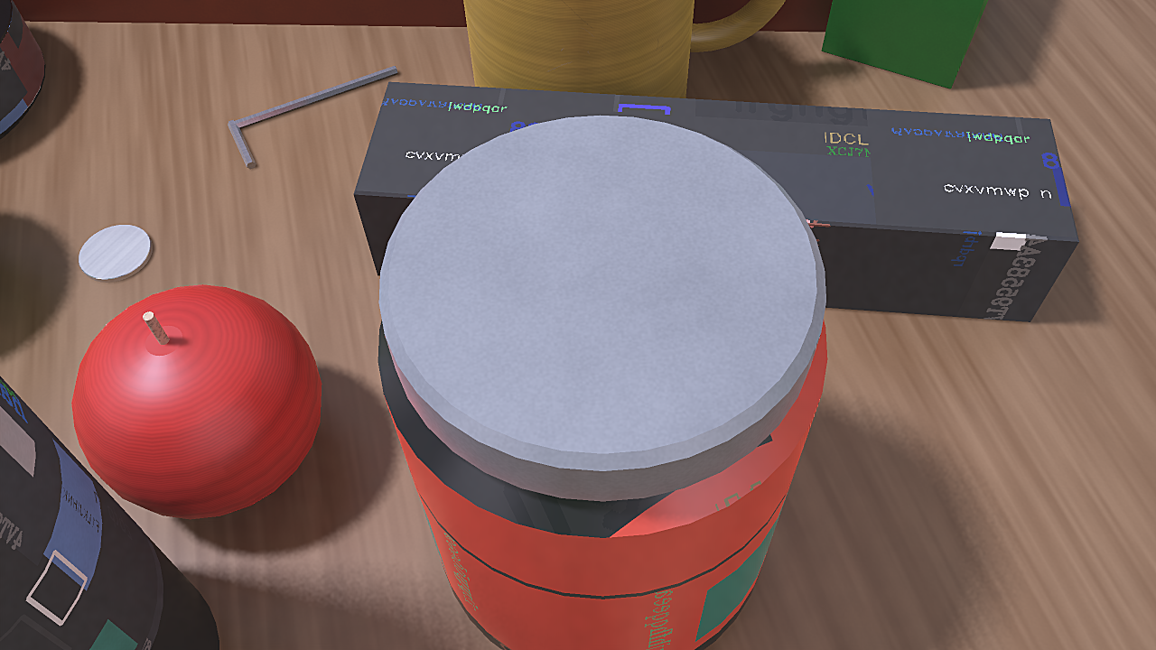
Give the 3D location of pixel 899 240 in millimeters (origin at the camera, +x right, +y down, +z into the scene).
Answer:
(90, -24, 281)

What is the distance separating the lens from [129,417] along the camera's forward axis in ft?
0.766

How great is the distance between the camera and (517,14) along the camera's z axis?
0.972 feet

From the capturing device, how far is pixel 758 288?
0.571 ft

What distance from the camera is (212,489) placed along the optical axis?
242mm

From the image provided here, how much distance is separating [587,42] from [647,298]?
0.149 metres

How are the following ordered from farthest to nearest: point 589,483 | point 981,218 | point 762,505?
1. point 981,218
2. point 762,505
3. point 589,483

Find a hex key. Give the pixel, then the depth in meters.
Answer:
(298, 105), 0.365 meters

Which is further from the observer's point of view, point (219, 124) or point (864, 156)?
point (219, 124)

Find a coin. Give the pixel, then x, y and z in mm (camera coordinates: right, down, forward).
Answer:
(116, 253), at (-151, -23, 326)

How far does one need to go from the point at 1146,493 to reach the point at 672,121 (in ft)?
0.553

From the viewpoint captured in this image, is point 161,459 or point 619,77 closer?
point 161,459

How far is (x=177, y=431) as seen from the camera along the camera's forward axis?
0.766 feet

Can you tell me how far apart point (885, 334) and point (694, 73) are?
0.424 ft

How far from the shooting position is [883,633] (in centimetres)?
25.2

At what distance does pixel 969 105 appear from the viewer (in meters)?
0.361

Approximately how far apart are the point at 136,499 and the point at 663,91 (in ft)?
0.657

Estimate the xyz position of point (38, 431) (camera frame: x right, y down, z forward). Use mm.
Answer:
(-96, 19, 177)

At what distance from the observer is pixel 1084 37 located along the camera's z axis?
1.250 feet
